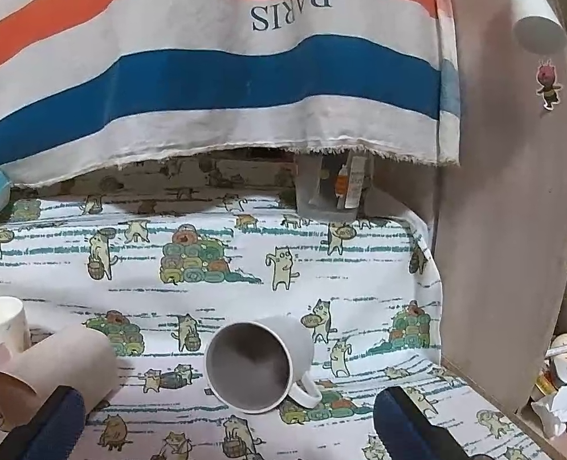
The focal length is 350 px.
hey which is further back, the surface at 234,381 or the surface at 474,300
Answer:
The surface at 474,300.
Checking: how far is the shelf @ 510,222 from my camera right now? [inches] Roughly is fine.
Answer:
Approx. 12 inches.
How far off is the shelf @ 510,222 from the grey mug @ 259,365? [inches] Roughly is fine.
Answer:
Approx. 12 inches.
What distance is there between the surface at 25,151 and the surface at 234,381? [inches] Roughly is fine.
Answer:
Approx. 15 inches.
Which has the larger depth value, the surface at 249,39 or the surface at 202,38?
Answer:
The surface at 249,39.
